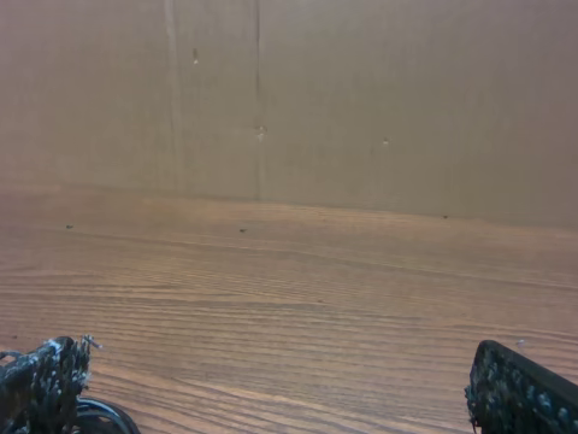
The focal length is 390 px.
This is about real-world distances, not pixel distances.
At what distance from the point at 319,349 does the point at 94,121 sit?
0.551 metres

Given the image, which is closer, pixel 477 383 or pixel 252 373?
pixel 477 383

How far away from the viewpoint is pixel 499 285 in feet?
1.449

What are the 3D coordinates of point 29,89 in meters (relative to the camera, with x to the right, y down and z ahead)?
(-0.447, -0.219, 0.660)

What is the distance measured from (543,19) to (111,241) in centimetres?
62.6

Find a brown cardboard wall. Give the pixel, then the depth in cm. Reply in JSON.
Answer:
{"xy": [287, 98], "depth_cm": 58.4}

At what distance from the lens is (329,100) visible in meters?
0.574

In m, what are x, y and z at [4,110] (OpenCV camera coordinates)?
(-0.510, -0.191, 0.686)

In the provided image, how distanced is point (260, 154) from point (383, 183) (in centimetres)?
19.8

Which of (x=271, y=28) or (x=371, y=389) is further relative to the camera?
(x=271, y=28)

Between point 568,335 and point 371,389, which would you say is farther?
point 568,335

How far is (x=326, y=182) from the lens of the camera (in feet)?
2.045

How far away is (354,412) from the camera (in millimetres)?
293

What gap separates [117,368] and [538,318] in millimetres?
400

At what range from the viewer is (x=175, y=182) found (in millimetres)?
675

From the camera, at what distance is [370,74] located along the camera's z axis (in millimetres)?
550

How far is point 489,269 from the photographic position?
470 millimetres

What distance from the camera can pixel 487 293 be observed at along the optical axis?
1.402ft
